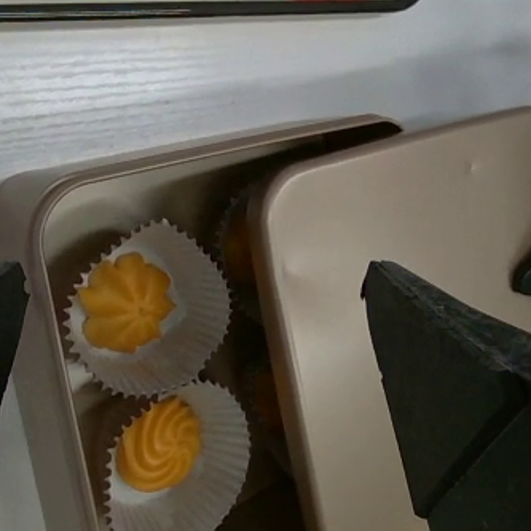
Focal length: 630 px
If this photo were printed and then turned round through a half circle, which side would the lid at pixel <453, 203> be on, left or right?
left
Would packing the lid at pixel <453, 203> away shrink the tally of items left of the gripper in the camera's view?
no
